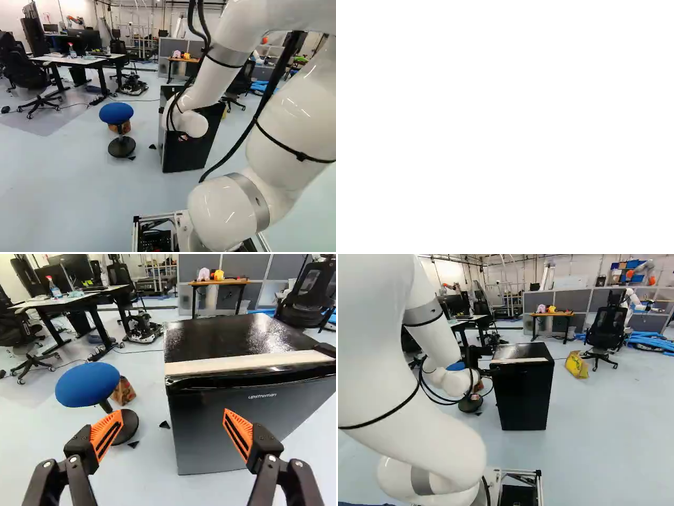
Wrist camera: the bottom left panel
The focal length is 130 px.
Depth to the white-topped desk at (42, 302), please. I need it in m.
1.434 meters or so.
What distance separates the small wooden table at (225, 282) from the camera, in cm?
Maybe 221.1 centimeters.
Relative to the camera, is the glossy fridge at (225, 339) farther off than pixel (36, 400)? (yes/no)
no
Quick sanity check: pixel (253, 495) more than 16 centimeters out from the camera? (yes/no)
no
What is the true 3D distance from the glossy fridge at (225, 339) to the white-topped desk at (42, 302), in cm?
Somewhere around 199.9 centimeters.
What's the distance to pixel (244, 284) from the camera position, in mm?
Pixel (244, 284) sits about 2338 millimeters away.
